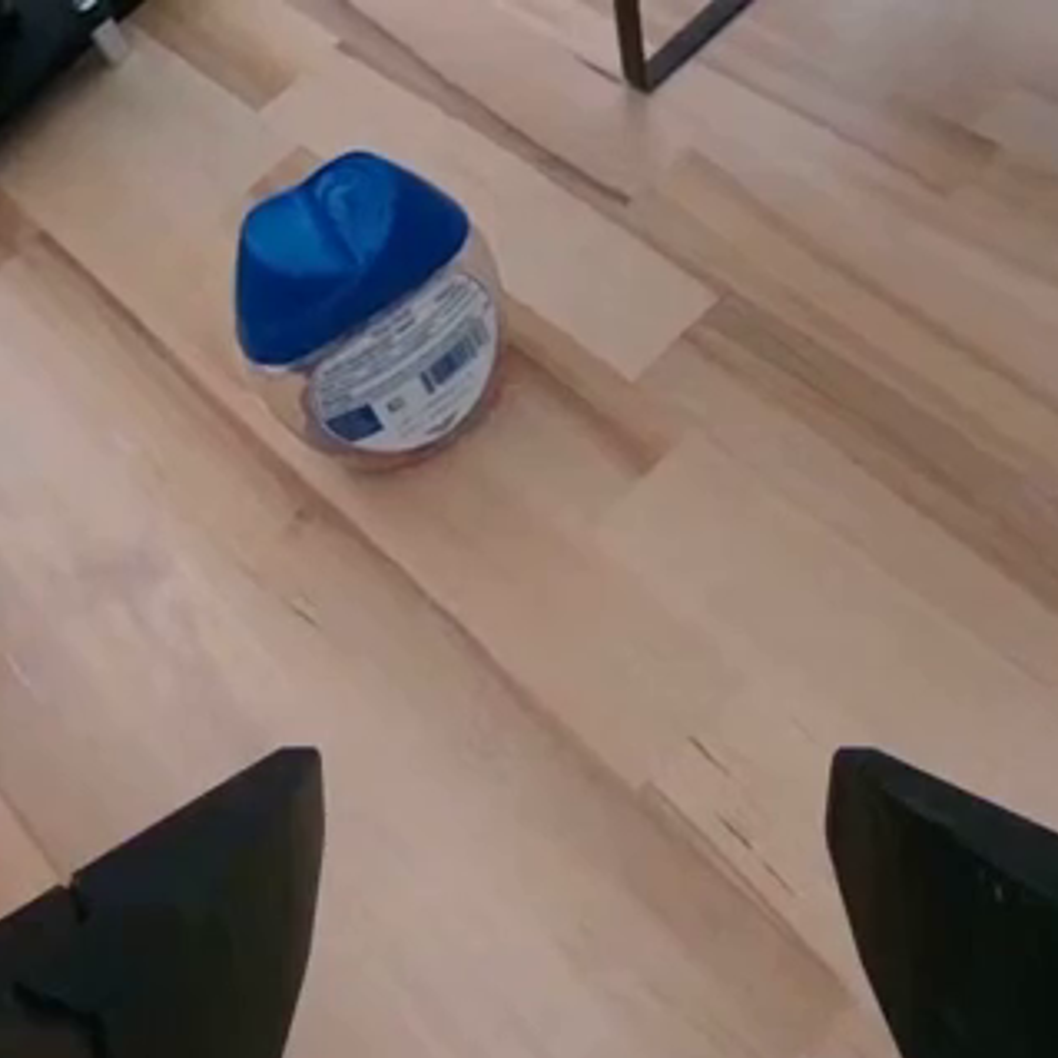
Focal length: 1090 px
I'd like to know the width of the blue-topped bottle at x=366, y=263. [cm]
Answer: Width-wise, the blue-topped bottle at x=366, y=263 comes in at 7.5 cm.
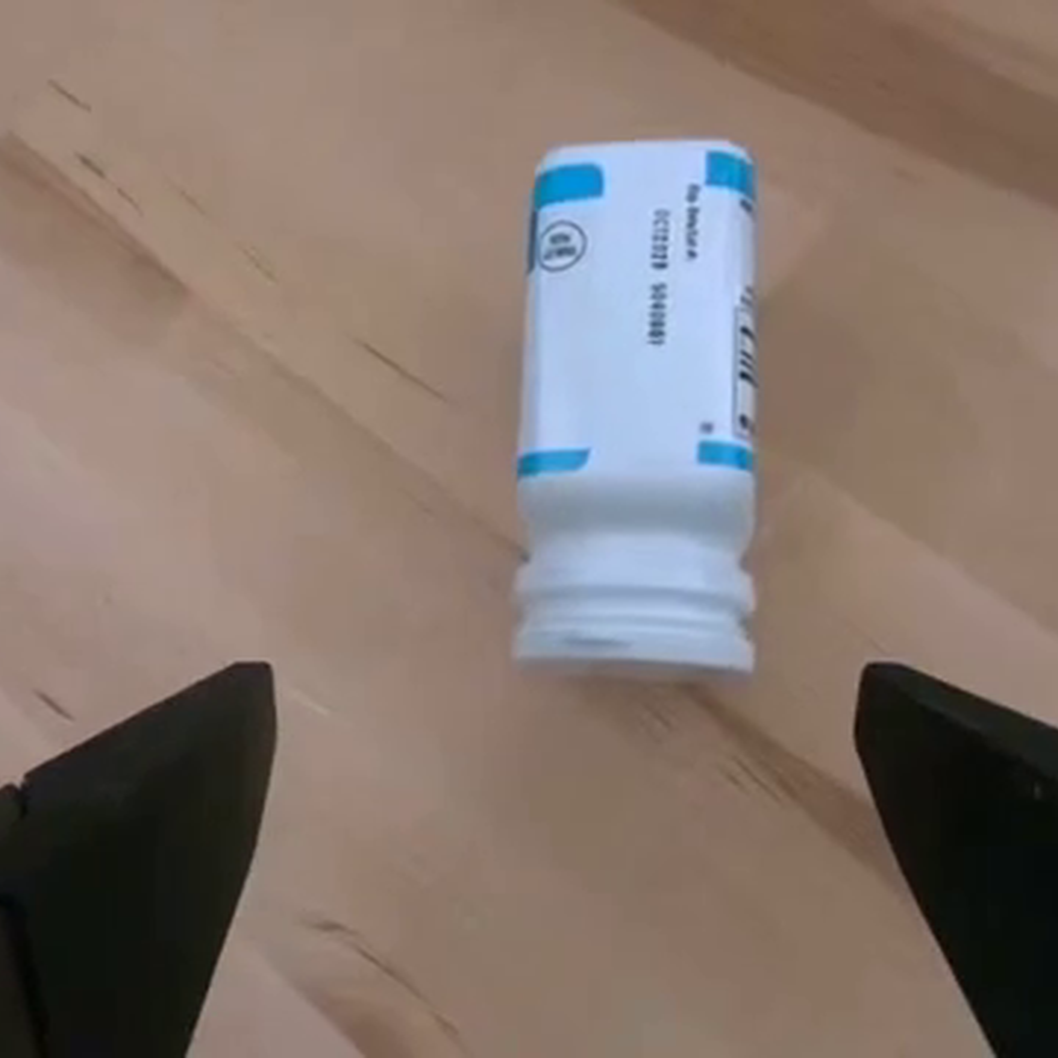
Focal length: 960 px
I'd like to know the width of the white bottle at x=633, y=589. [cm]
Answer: Width-wise, the white bottle at x=633, y=589 comes in at 3.4 cm.
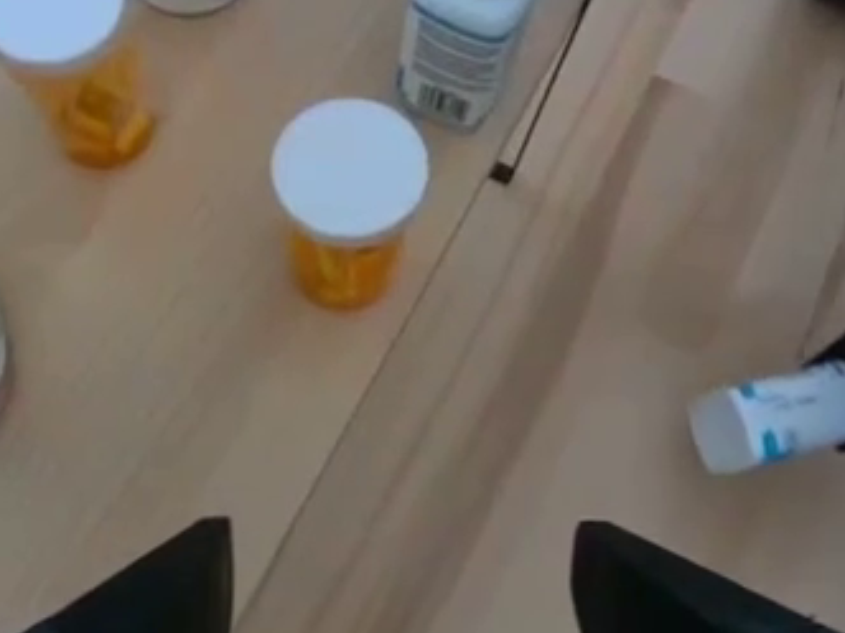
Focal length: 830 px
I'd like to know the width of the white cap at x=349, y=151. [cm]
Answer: Width-wise, the white cap at x=349, y=151 comes in at 4.4 cm.
